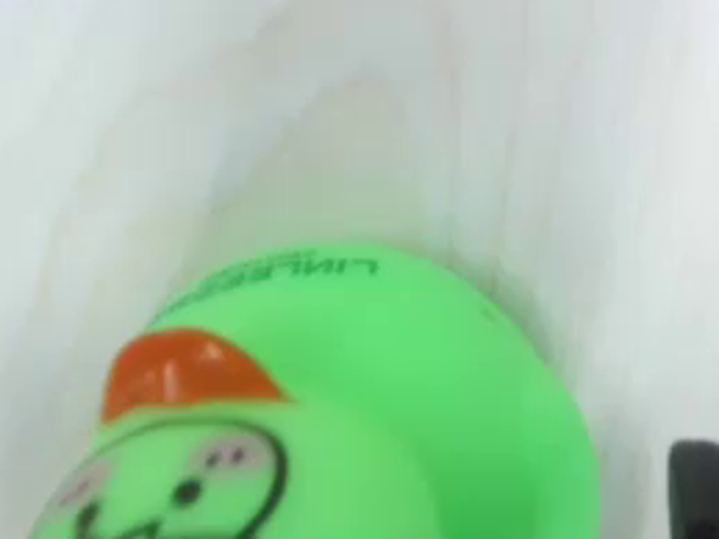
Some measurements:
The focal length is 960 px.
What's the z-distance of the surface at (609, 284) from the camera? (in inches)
5.4 inches.
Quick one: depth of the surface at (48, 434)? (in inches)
5.7 inches.
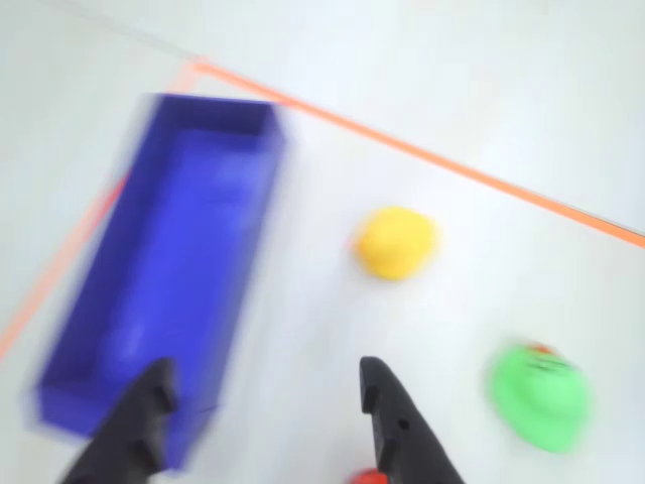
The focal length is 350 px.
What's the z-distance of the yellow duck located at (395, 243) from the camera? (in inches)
10.6 inches.
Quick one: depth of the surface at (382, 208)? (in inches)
11.9 inches.
